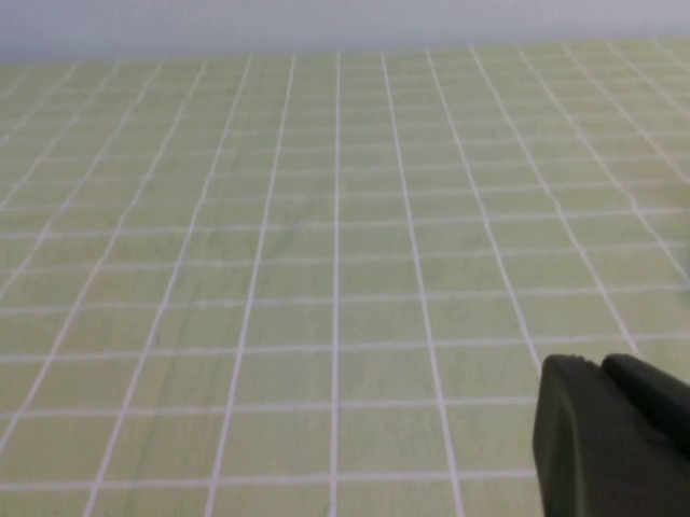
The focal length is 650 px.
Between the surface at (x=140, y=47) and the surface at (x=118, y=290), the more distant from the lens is the surface at (x=140, y=47).
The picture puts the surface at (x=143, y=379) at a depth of 336 mm.
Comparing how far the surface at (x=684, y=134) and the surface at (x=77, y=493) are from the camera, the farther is the surface at (x=684, y=134).
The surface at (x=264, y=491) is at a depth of 276 mm.
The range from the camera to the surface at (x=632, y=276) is 386 mm.
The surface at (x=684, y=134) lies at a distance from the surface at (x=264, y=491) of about 461 mm.
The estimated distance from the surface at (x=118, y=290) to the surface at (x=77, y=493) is 149 mm.
